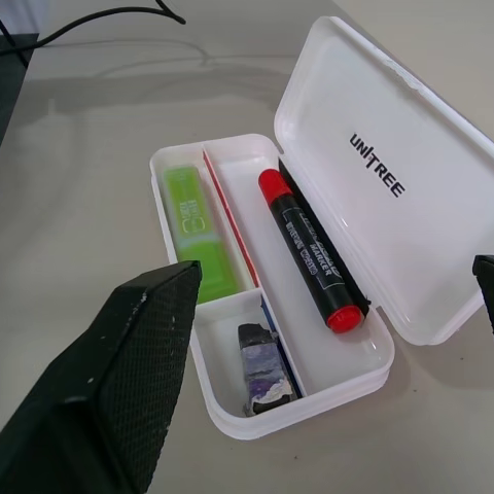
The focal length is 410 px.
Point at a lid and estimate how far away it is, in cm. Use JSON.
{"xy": [411, 190], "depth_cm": 18.1}
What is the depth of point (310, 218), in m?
0.231
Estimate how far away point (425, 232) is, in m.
0.174
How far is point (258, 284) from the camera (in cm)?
19.9
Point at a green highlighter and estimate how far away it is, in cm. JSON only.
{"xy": [199, 242], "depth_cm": 21.1}
